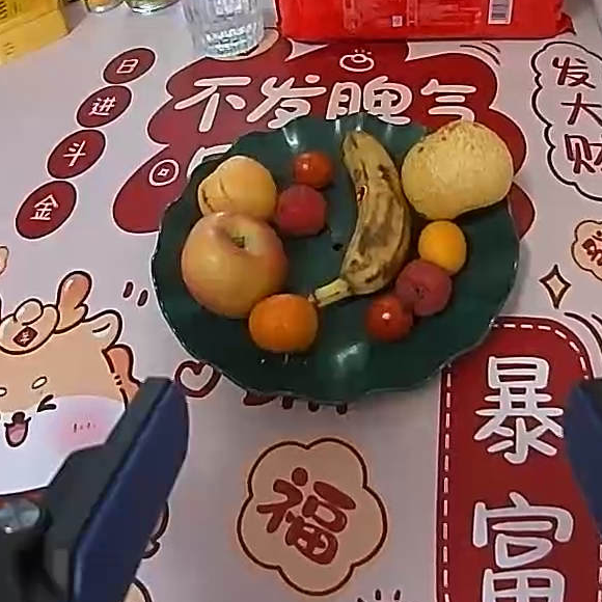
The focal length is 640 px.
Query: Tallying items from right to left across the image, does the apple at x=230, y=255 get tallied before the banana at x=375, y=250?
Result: no
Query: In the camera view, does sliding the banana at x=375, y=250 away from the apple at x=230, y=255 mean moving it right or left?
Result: right
